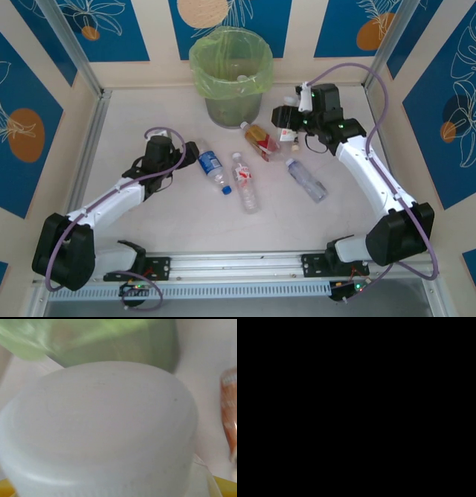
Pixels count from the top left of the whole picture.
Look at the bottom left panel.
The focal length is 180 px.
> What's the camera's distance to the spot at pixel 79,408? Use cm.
6.4 cm
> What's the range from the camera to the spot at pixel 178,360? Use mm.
374 mm
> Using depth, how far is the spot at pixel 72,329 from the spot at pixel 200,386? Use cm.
26.3 cm
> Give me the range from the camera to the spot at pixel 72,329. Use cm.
17.8 cm
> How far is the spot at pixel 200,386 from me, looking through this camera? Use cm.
34.8 cm
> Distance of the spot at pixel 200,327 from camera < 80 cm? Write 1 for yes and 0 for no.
1
